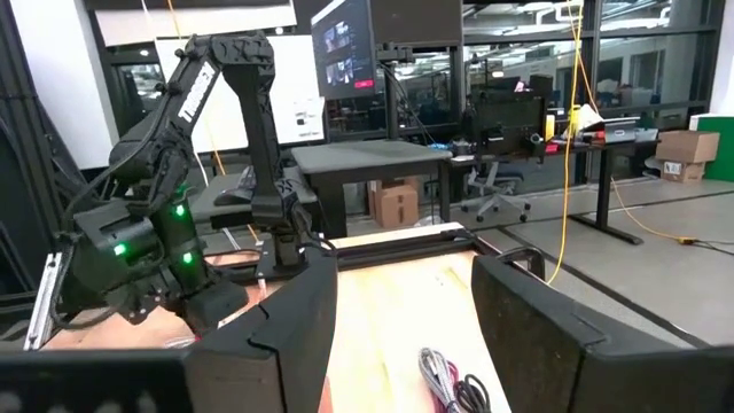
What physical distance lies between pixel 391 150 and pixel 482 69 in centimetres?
273.5

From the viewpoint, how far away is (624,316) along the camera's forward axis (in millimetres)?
1896

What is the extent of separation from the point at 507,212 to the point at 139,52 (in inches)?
135.50

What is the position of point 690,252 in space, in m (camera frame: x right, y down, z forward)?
(2.164, 0.318, 2.522)

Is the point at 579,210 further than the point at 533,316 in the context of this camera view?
Yes

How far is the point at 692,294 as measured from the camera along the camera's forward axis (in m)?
2.05

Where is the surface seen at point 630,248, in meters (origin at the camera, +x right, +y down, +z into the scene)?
(1.850, 0.303, 2.672)

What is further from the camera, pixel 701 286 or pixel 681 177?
pixel 681 177

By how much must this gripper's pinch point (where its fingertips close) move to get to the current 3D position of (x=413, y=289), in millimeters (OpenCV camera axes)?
(55, 121, 514)

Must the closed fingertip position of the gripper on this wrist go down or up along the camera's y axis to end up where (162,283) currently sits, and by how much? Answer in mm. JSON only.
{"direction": "down", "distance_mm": 68}

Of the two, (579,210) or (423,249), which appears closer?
(423,249)

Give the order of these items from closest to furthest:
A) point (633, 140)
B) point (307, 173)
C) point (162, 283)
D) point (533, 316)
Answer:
point (533, 316) < point (162, 283) < point (307, 173) < point (633, 140)

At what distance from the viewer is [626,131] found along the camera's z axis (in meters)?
2.58

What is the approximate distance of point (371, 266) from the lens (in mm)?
722

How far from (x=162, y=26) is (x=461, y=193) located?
283.2cm

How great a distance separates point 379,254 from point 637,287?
2104 mm

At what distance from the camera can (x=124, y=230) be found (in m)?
0.38

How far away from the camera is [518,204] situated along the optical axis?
11.227 ft

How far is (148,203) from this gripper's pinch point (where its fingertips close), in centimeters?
37.3

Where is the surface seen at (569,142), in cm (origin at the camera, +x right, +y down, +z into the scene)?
(127.4, -41.6, 242.2)

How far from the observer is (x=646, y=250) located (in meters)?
2.61

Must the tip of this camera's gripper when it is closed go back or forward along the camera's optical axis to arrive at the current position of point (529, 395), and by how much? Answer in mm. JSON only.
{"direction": "back", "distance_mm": 34}

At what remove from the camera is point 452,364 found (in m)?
0.44

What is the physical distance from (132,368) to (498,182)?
367.0 cm

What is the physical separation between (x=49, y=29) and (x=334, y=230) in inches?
116.96

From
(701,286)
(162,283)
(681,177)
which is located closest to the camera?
(162,283)

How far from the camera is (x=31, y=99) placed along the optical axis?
21.93 inches
